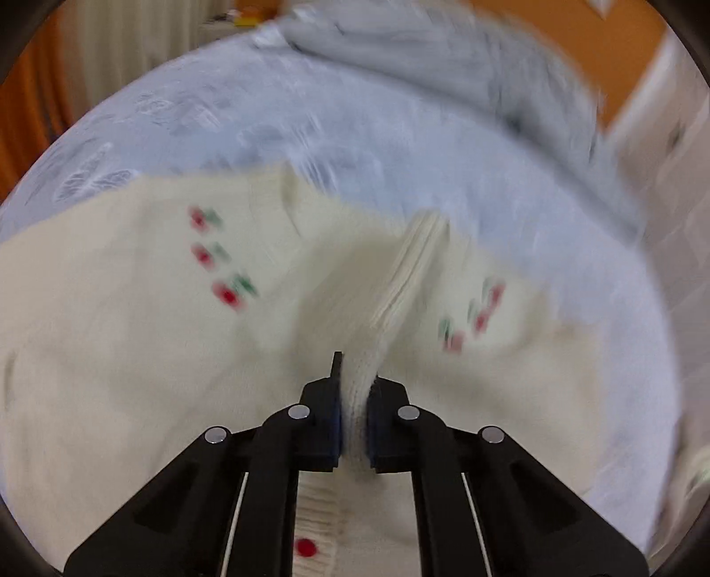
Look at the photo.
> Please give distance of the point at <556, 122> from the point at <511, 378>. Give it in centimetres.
75.3 cm
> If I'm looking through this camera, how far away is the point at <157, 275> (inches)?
6.2 in
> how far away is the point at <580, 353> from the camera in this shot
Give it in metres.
0.234 m
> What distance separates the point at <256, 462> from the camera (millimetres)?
56 mm
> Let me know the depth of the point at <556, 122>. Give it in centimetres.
49.6 cm
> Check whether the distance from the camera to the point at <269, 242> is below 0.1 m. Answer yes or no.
no
